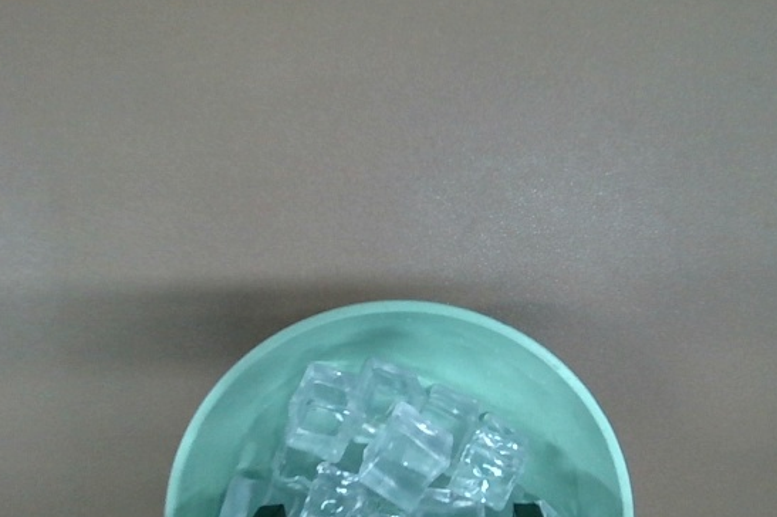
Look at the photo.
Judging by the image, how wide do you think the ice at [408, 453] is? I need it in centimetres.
2.2 centimetres
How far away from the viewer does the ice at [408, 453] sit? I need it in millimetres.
173 millimetres
